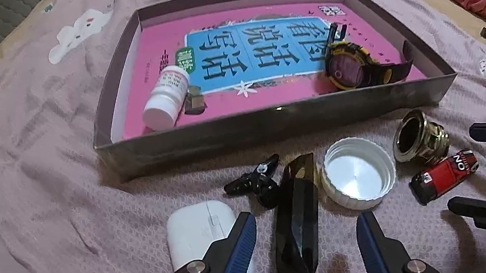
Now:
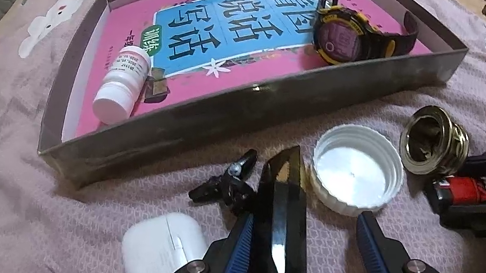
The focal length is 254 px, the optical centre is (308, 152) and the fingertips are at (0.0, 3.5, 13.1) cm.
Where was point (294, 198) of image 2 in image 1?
[309, 194]
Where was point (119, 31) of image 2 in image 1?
[153, 49]
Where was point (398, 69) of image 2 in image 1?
[394, 93]
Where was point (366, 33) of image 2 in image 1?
[367, 64]
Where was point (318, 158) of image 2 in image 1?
[328, 163]
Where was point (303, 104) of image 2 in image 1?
[316, 121]
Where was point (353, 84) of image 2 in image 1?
[357, 106]
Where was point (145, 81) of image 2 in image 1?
[185, 96]
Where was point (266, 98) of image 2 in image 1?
[286, 116]
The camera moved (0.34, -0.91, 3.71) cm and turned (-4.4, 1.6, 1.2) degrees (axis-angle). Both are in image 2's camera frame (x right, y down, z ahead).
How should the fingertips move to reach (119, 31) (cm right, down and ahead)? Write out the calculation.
In image 1: (153, 49)
Lens distortion: too large to triangulate
Estimated depth ≈ 17.0 cm
Right of the camera ≈ -18.0 cm
Down from the camera ≈ -11.5 cm
Offset = (right, down, depth) − fingertips = (-18.0, -11.5, 17.0) − (0.0, 3.5, 13.1) = (-18.0, -15.0, 3.9) cm
Between the fingers? no
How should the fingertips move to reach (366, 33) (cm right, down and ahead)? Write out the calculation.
In image 1: (367, 64)
Lens distortion: too large to triangulate
Estimated depth ≈ 13.7 cm
Right of the camera ≈ 3.5 cm
Down from the camera ≈ -7.1 cm
Offset = (right, down, depth) − fingertips = (3.5, -7.1, 13.7) − (0.0, 3.5, 13.1) = (3.5, -10.6, 0.6) cm
Between the fingers? no
